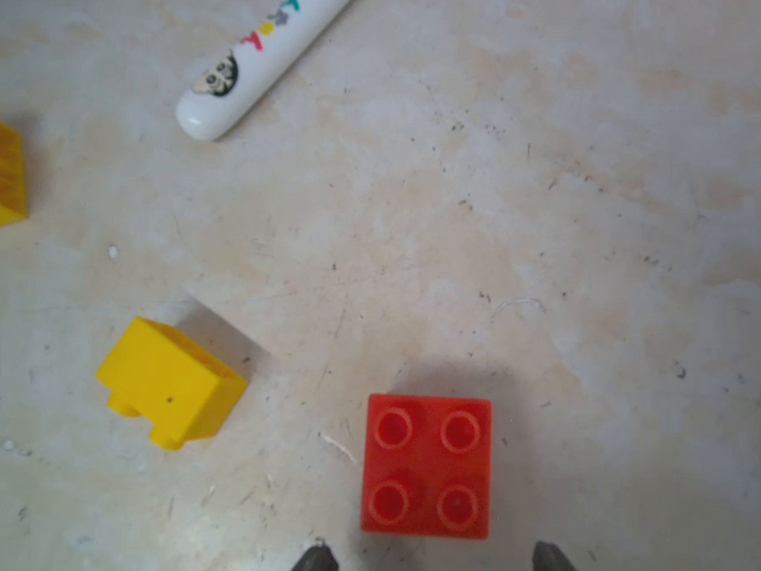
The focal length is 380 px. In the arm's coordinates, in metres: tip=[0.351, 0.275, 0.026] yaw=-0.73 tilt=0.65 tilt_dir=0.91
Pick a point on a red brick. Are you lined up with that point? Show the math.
Red brick: pixel (428, 465)
Going straight down, the gripper lands at: (439, 538)
Offset right in the picture ≈ -0.002 m
Offset up in the picture ≈ 0.021 m
Picture right, in the arm's axes = (cos(yaw), sin(yaw)) = (cos(-0.73), sin(-0.73)) = (0.745, -0.667)
Picture up, in the arm's axes = (-sin(yaw), cos(yaw)) = (0.667, 0.745)
Move = offset right × picture right + offset up × picture up = -0.002 × (0.745, -0.667) + 0.021 × (0.667, 0.745) = (0.013, 0.017) m
Goal = tip + move = (0.351, 0.275) + (0.013, 0.017) = (0.364, 0.292) m
Length of the move = √(0.013² + 0.017²) = 0.021 m
Lined up (within 0.02 m)? 0.021 ≥ 0.02, so no
